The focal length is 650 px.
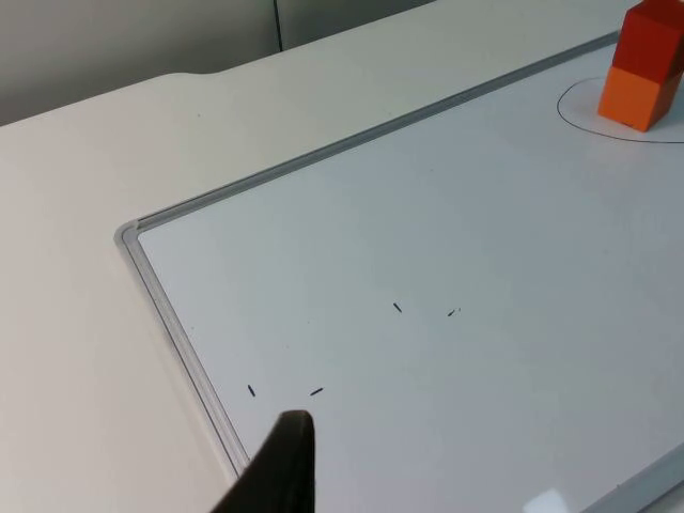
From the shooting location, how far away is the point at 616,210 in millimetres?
543

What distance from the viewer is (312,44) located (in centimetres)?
76.3

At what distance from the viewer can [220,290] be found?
0.51 meters

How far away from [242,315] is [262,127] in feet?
0.80

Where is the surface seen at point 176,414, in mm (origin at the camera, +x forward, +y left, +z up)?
(437, 112, -97)

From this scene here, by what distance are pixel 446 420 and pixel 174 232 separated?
0.28 m

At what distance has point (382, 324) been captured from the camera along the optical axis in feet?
1.56

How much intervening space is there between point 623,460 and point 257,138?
0.43 m

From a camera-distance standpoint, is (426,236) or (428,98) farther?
(428,98)

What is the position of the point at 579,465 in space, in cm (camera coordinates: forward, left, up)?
(39.6, -14.0, -11.8)

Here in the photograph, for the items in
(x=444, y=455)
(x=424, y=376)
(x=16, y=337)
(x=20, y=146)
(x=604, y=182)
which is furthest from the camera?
(x=20, y=146)

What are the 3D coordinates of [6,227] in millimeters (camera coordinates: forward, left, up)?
(574, 294, 36)

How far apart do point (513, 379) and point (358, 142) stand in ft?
0.94

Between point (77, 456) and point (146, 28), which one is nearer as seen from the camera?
point (77, 456)

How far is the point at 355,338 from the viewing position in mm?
467

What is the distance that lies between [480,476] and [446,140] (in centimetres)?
33.2

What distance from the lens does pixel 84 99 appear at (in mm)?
708

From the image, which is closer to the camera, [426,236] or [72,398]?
[72,398]

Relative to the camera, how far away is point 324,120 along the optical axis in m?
0.66

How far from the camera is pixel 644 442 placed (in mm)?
404

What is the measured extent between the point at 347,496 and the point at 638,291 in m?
0.26

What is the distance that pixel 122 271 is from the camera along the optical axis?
1.734ft

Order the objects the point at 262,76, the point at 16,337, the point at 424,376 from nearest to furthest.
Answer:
the point at 424,376 → the point at 16,337 → the point at 262,76
